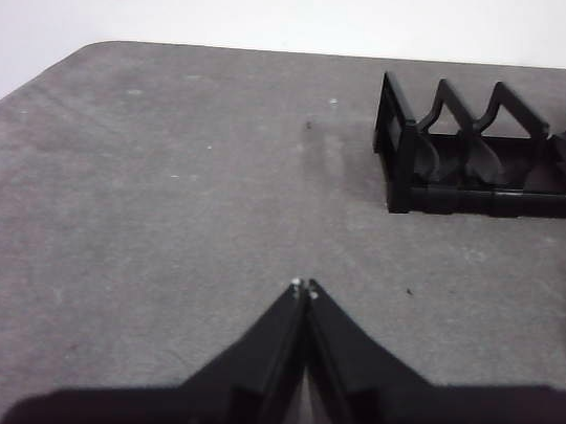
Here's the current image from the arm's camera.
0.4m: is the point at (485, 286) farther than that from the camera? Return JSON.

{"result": false}

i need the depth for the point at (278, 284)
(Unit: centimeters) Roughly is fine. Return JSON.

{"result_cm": 31}

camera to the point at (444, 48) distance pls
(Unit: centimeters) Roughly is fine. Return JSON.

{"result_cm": 71}

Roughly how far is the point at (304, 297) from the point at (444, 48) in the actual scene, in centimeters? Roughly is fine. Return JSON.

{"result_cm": 70}

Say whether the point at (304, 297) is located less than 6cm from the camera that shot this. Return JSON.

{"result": false}

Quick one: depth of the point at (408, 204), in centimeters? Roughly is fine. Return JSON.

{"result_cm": 38}

